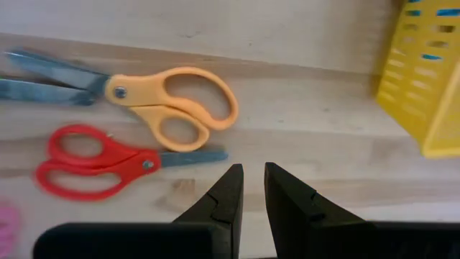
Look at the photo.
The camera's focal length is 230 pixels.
Exercise: find the lateral displacement from the fingertips to the orange scissors at pixel (172,101).
4.9 cm left
Approach-axis distance from fingertips to the orange scissors at pixel (172,101), please.
about 5.4 cm
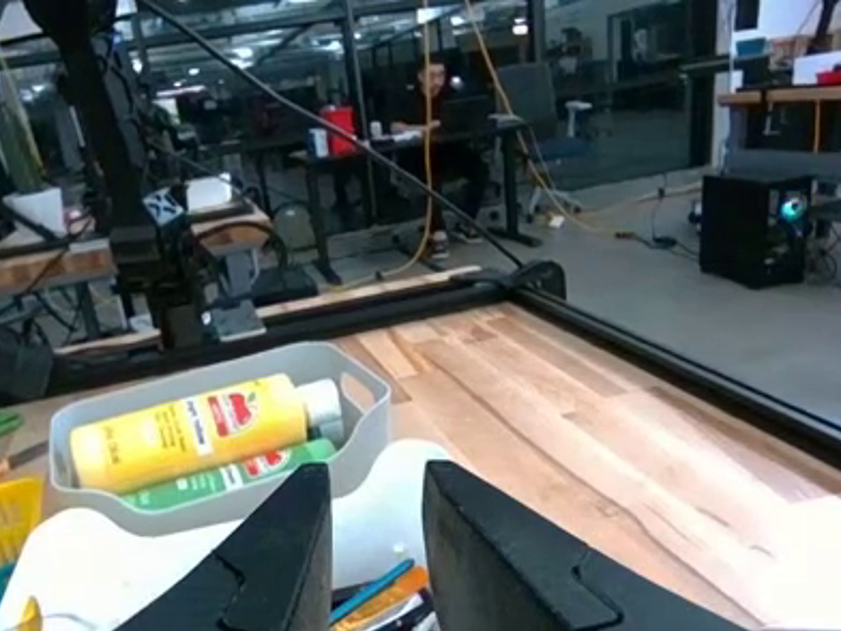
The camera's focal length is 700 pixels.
Exercise: find the lateral displacement from the fingertips to the yellow bottle at pixel (211,430).
7.6 cm left
Approach-axis distance from fingertips to the yellow bottle at pixel (211,430), please.
about 27.7 cm
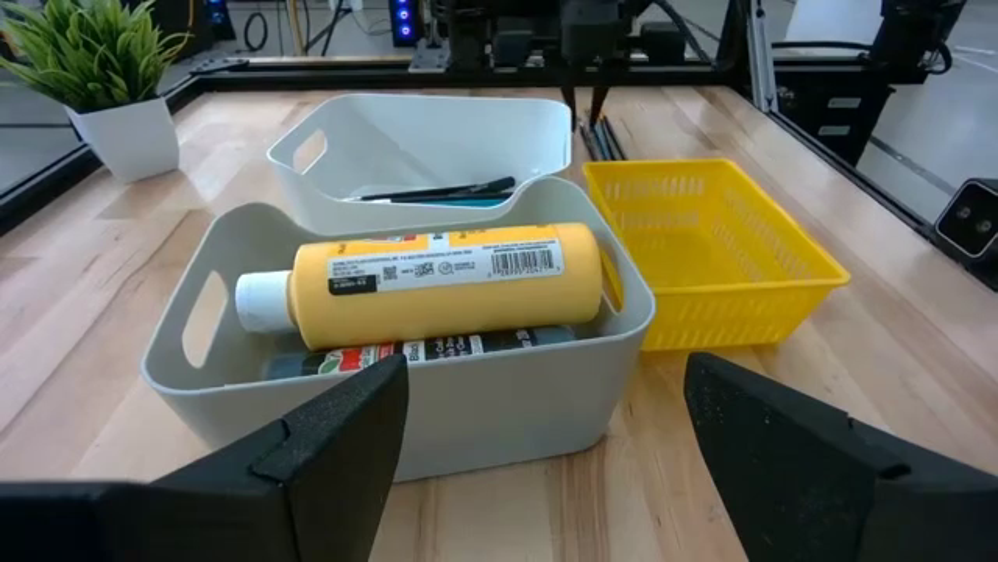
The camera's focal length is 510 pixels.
Exercise: find the lateral displacement from the fingertips to the yellow paint bottle at pixel (437,281).
3.9 cm left
Approach-axis distance from fingertips to the yellow paint bottle at pixel (437,281), please.
about 11.1 cm
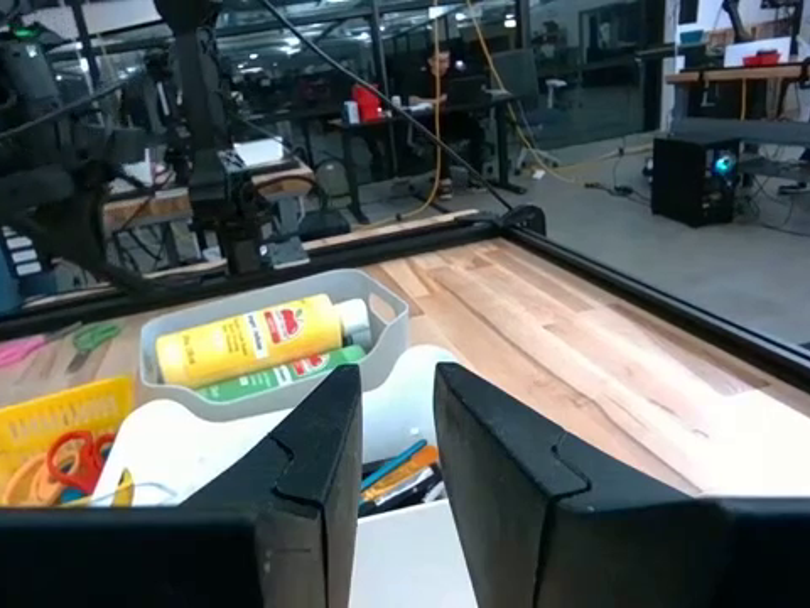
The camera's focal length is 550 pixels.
Exercise: find the lateral displacement from the fingertips to the yellow bottle at pixel (260,338).
8.1 cm left
Approach-axis distance from fingertips to the yellow bottle at pixel (260,338), please.
about 27.6 cm
